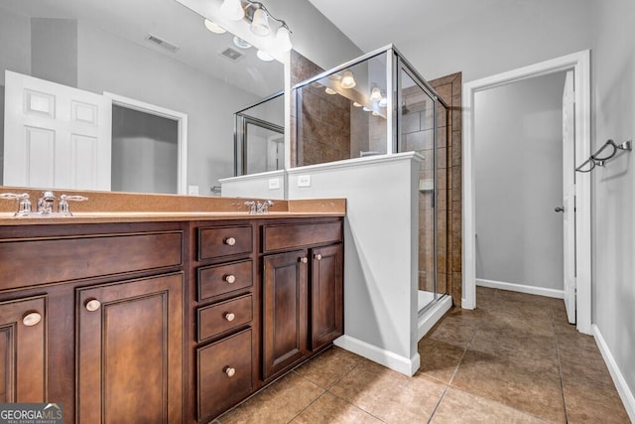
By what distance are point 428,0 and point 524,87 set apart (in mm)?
1516

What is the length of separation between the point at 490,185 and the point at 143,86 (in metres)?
3.47

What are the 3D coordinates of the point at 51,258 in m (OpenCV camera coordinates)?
(-0.71, 0.12, 0.75)

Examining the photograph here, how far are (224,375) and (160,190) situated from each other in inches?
36.8

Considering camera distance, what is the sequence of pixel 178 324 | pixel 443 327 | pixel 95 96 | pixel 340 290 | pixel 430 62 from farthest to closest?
pixel 430 62
pixel 443 327
pixel 340 290
pixel 95 96
pixel 178 324

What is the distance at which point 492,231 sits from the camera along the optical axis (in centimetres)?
331

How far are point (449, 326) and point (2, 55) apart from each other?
287cm

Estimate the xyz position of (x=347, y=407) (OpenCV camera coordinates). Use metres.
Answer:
(0.14, 0.88, 1.28)

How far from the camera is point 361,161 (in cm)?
171

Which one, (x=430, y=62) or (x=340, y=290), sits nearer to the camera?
(x=340, y=290)

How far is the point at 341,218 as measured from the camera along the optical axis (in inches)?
70.9

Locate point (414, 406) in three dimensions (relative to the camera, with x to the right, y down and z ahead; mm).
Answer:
(438, 881, 1287)

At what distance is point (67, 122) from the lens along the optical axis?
1.20 meters

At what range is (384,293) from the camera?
1.63 meters

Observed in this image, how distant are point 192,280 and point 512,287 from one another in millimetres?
3398

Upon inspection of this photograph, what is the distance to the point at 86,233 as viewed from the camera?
81cm

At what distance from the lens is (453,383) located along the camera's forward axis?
1.45 metres

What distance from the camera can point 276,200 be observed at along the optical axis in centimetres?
208

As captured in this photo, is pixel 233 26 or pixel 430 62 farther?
pixel 430 62

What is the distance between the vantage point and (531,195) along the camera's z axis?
3.07m

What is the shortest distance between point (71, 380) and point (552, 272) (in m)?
3.77

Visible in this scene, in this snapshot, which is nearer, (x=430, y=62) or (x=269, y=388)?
(x=269, y=388)

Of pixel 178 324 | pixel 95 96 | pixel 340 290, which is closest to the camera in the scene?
pixel 178 324
